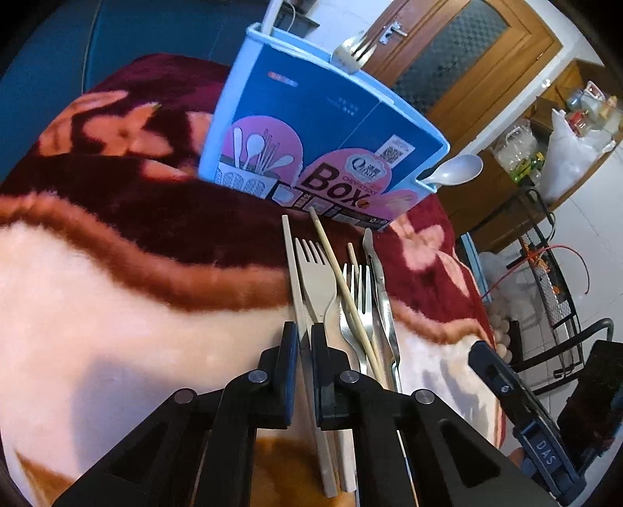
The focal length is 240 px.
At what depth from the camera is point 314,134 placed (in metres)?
0.12

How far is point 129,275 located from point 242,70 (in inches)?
4.67

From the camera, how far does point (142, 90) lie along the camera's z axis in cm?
16.8

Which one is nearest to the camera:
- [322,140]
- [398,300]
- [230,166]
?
[322,140]

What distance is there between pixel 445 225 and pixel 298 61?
1.169ft

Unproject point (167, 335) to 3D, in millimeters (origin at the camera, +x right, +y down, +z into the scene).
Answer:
(-65, 32, 96)

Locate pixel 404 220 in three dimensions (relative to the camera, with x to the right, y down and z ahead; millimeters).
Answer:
(131, -61, 298)

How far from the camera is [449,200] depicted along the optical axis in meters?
1.09

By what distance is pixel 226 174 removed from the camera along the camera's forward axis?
153mm

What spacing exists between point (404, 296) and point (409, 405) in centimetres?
14.3

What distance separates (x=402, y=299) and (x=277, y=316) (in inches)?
4.56

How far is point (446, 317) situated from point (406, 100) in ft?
4.46

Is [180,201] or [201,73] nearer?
[180,201]

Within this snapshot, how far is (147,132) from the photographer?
6.04 inches

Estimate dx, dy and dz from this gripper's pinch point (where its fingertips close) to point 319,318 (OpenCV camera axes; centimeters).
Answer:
(0.8, -0.5, 0.9)

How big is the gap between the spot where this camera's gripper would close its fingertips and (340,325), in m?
0.03

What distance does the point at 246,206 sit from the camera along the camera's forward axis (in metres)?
0.16

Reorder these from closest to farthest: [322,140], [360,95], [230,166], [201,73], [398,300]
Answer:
[360,95]
[322,140]
[230,166]
[398,300]
[201,73]

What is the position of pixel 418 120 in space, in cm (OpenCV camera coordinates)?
(10.3, -13.4, 17.3)

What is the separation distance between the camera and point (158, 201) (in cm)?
12.5

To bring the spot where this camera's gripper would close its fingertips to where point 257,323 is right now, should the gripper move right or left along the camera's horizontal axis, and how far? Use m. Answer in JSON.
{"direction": "left", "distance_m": 0.025}

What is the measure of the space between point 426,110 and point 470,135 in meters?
0.31

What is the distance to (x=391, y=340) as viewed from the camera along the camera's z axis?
0.518ft

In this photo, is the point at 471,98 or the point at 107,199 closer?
the point at 107,199

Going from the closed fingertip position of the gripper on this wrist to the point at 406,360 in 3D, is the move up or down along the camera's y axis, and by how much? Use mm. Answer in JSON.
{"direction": "down", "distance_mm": 36}

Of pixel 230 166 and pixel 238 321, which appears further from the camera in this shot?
pixel 230 166

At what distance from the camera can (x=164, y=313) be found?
0.10m
